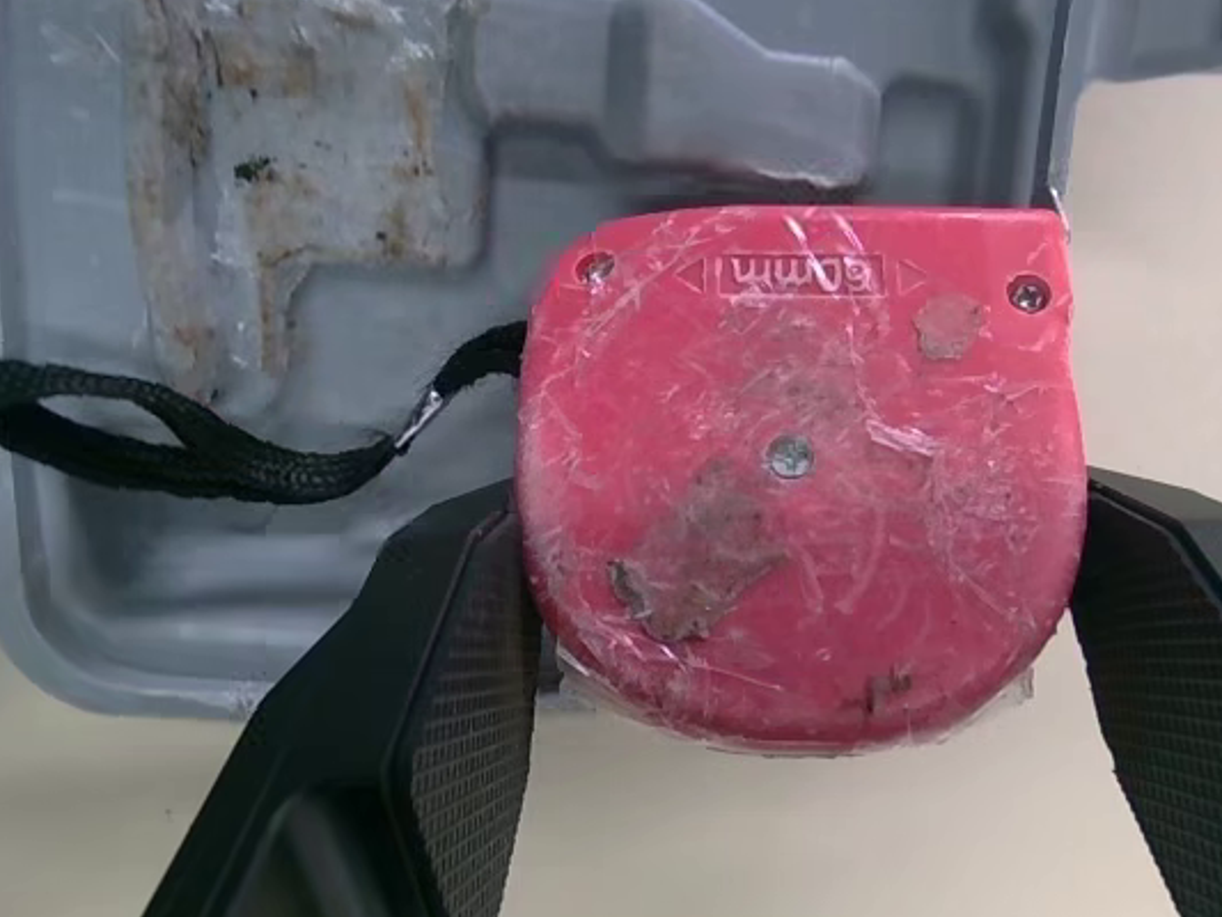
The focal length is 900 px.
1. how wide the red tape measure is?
Around 5.6 centimeters, I'd say.
